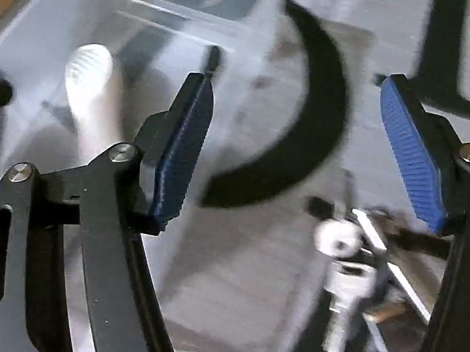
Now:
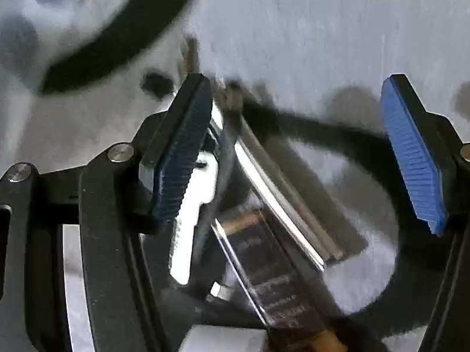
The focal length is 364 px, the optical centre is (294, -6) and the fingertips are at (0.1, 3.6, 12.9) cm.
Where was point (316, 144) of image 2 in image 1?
[440, 256]
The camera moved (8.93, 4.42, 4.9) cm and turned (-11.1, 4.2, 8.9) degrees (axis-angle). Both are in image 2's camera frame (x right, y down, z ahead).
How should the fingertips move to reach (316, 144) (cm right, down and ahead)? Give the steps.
Match in image 1: (440, 256)
Lens distortion: too large to triangulate
Depth: about 15.8 cm
Right of the camera: about 1.0 cm
Down from the camera: about 6.9 cm
Offset = (right, down, depth) - fingertips = (1.0, 6.9, 15.8) - (0.1, 3.6, 12.9) = (0.9, 3.3, 2.9) cm
Between the fingers? no
